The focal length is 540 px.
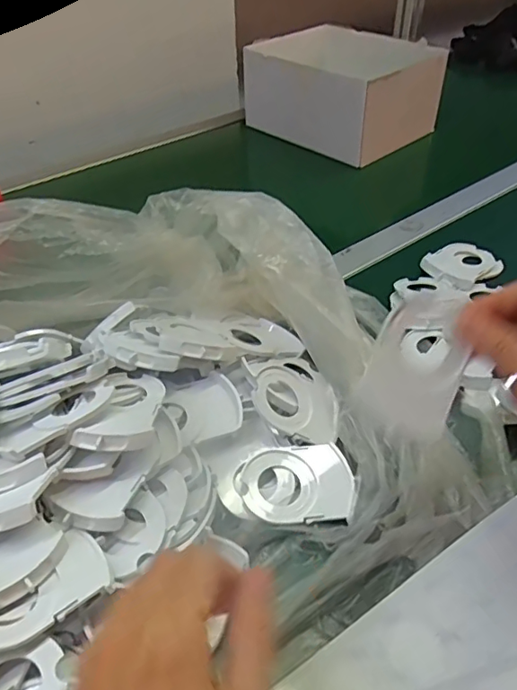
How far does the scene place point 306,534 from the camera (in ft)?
1.14

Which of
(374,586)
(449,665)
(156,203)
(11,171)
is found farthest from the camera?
(11,171)

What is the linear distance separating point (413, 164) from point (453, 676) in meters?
0.74

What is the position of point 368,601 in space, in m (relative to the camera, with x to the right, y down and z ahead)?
(0.066, 0.153, 0.321)

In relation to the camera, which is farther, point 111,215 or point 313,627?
point 111,215

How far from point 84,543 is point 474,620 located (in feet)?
0.75

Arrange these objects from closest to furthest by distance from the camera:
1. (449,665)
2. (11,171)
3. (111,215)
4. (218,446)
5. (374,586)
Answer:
(449,665), (374,586), (218,446), (111,215), (11,171)

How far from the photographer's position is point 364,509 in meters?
0.36

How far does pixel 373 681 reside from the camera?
11.40 inches

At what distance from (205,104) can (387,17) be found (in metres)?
0.40

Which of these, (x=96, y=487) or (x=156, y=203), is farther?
(x=156, y=203)

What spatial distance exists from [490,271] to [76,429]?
0.44 metres

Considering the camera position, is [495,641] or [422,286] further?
[422,286]

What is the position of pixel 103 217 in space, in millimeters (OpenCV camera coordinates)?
(-128, -105, 443)

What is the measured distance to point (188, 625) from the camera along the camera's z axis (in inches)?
7.77

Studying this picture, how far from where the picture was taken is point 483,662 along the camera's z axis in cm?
29.3

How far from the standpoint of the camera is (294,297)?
1.320ft

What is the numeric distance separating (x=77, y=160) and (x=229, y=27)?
18.04 inches

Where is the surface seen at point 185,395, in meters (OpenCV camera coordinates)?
(-0.055, 0.038, 0.400)

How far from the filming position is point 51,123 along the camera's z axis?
3.449 ft

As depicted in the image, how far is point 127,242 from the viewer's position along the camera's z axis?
452mm

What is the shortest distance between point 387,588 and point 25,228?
35.2 centimetres

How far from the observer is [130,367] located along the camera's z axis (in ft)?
1.27
